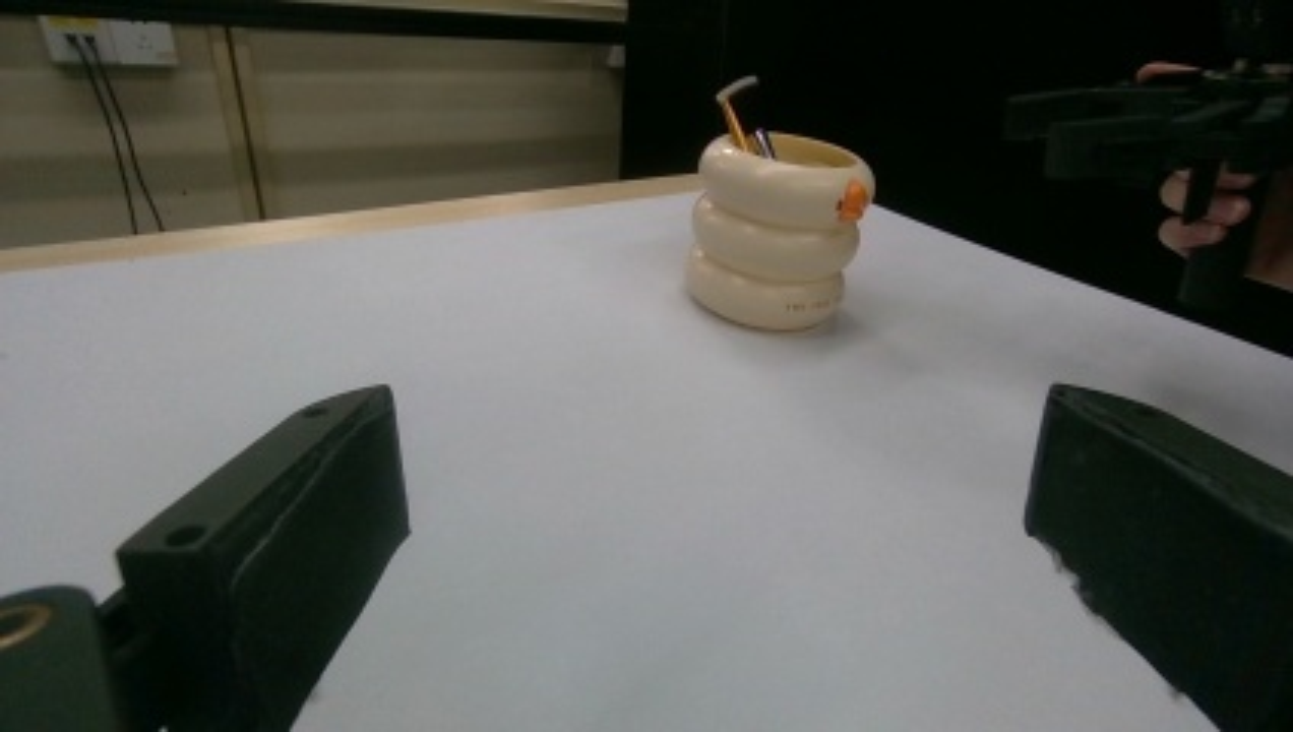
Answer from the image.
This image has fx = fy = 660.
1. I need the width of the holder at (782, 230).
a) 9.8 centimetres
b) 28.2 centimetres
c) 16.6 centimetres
a
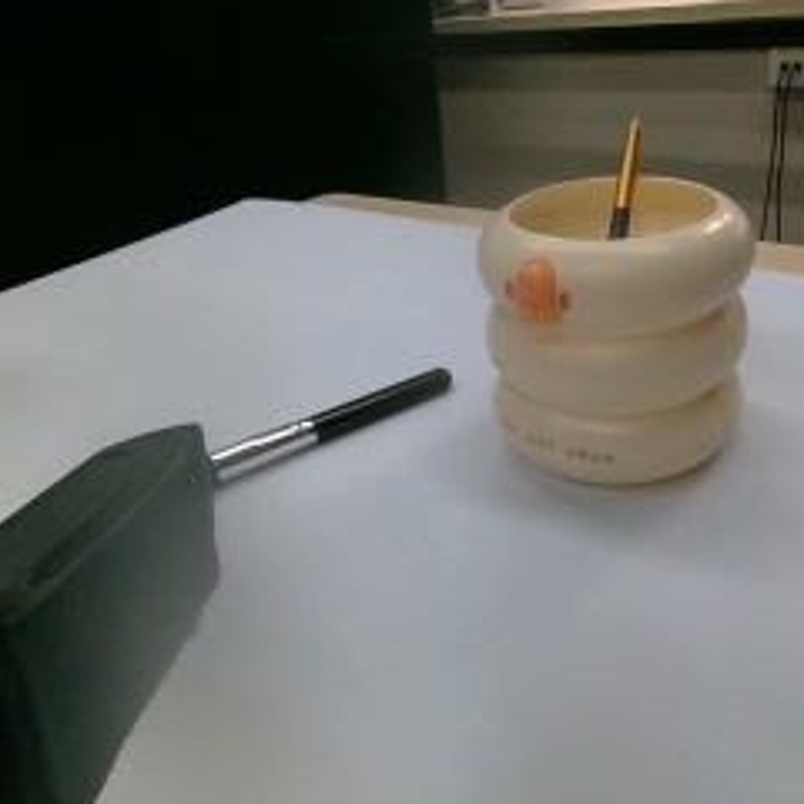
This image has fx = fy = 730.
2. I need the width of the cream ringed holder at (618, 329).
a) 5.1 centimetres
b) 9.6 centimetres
b
